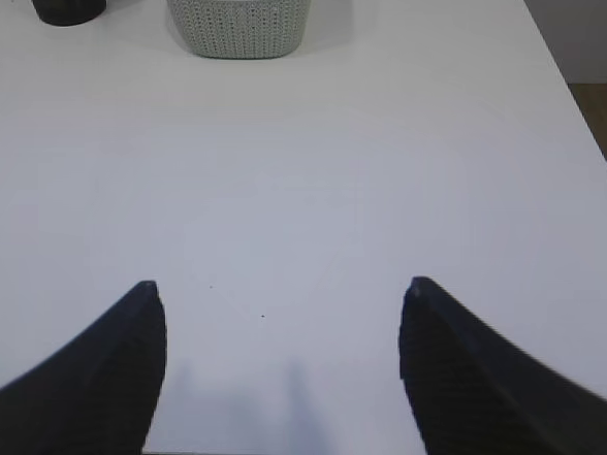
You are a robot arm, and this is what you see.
How far away is the basket at <260, 27> from the hand's fingertips?
[A] 192 mm [B] 423 mm
B
